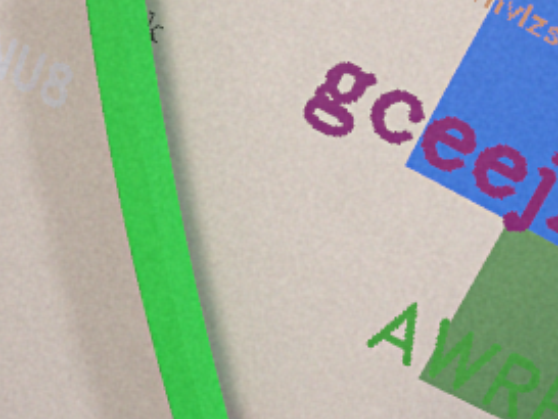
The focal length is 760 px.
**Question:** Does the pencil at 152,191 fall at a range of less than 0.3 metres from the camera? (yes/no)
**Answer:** yes

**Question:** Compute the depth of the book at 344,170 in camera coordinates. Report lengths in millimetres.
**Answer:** Maybe 122 millimetres.

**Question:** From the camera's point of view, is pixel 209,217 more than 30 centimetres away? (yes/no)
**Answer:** no

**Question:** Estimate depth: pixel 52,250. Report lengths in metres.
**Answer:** Pixel 52,250 sits about 0.136 metres away.

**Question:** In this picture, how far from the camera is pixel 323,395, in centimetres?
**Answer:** The camera is 13.0 centimetres from pixel 323,395.

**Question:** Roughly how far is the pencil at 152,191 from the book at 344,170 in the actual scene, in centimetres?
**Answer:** About 3.1 centimetres.

